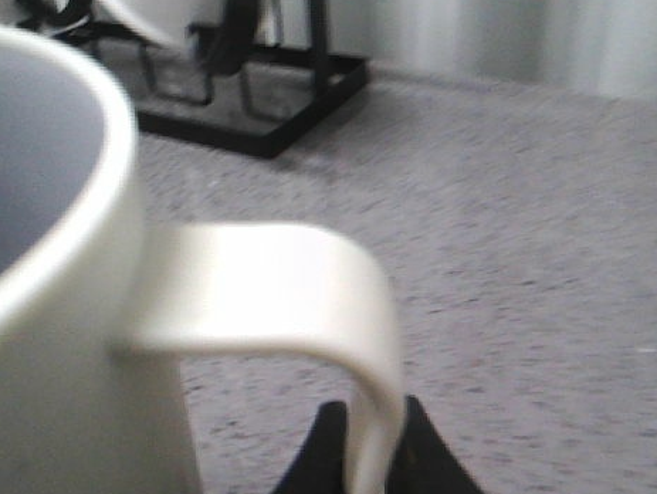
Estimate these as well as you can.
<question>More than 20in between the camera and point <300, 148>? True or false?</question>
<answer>False.</answer>
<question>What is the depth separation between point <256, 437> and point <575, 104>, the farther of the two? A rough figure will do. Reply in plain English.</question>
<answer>Depth-wise, point <575, 104> exceeds point <256, 437> by 8in.</answer>
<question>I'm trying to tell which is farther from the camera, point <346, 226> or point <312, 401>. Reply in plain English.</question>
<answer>Of point <346, 226> and point <312, 401>, the one sitting further away is point <346, 226>.</answer>
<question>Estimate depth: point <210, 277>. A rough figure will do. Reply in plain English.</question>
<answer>From the viewpoint of this photo, point <210, 277> is 3in away.</answer>
